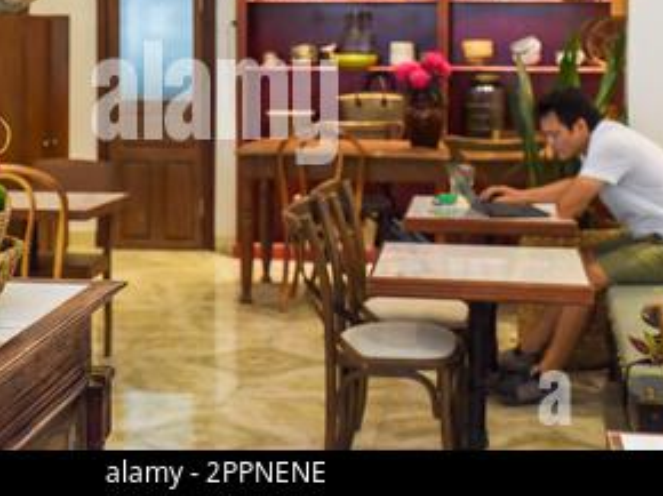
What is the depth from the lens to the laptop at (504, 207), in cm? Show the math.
Opposite edges: (453, 177), (545, 217)
Real size parallel to the image plane ≈ 38.1 cm
Size in the image = √((545 − 453)² + (217 − 177)²) = 100 px
Focal length ≈ 1520 px
Distance = focal length × real size / size in the image = 1520 × 38.1 / 100 = 579.1 cm
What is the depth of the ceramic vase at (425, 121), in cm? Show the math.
Opposite edges: (425, 101), (424, 147)
Real size parallel to the image plane ≈ 24.7 cm
Size in the image = √((425 − 424)² + (147 − 101)²) = 46 px
Distance = focal length × real size / size in the image = 1520 × 24.7 / 46 = 816.2 cm
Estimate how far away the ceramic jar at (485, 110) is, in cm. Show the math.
Opposite edges: (486, 74), (484, 138)
Real size parallel to the image plane ≈ 39.6 cm
Size in the image = √((486 − 484)² + (138 − 74)²) = 64 px
Distance = focal length × real size / size in the image = 1520 × 39.6 / 64 = 940.5 cm
